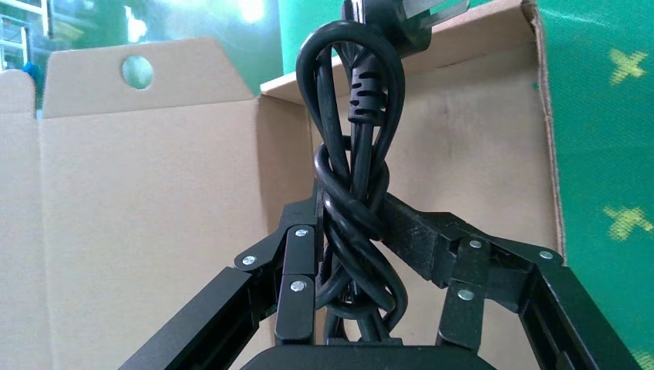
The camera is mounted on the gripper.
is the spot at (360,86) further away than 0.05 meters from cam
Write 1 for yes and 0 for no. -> 1
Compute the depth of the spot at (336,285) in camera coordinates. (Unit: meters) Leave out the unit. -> 0.135
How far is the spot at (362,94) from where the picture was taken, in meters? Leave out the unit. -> 0.123
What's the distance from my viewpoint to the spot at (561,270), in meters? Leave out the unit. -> 0.103
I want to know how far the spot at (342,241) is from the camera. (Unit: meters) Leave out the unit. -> 0.132
